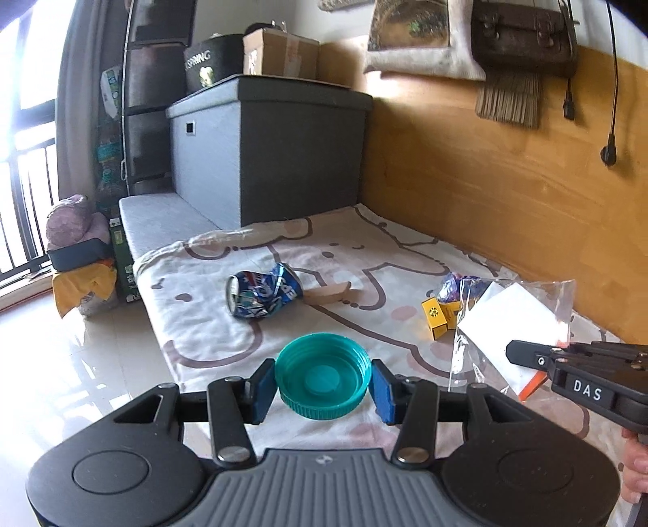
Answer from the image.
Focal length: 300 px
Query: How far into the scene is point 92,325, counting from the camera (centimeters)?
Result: 113.4 centimeters
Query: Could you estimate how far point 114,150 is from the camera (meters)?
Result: 1.182 meters
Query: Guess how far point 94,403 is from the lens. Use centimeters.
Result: 79.3 centimeters
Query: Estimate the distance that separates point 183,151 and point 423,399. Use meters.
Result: 1.025 meters
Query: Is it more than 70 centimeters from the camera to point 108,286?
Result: yes
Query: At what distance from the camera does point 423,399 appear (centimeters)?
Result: 8.8 centimeters
